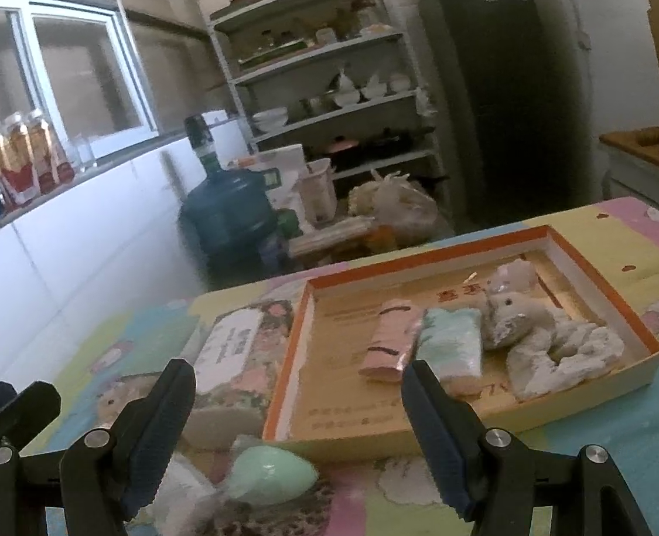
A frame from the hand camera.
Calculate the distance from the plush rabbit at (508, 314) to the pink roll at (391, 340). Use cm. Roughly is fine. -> As the crow flies, the plush rabbit at (508, 314) to the pink roll at (391, 340) is 10cm.
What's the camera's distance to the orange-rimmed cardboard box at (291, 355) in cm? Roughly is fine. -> In camera coordinates, the orange-rimmed cardboard box at (291, 355) has a depth of 32cm.
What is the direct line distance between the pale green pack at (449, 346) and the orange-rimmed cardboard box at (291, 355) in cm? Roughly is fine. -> The orange-rimmed cardboard box at (291, 355) lies at a distance from the pale green pack at (449, 346) of about 14cm.
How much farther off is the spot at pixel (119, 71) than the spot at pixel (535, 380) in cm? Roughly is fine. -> The spot at pixel (119, 71) sits deeper in the scene than the spot at pixel (535, 380), by 77cm.
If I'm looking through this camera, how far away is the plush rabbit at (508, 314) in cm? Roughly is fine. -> The range from the camera to the plush rabbit at (508, 314) is 25cm.
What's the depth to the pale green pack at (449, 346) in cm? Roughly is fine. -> The camera is separated from the pale green pack at (449, 346) by 26cm.
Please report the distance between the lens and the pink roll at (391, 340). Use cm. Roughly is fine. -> Judging by eye, the pink roll at (391, 340) is 30cm from the camera.
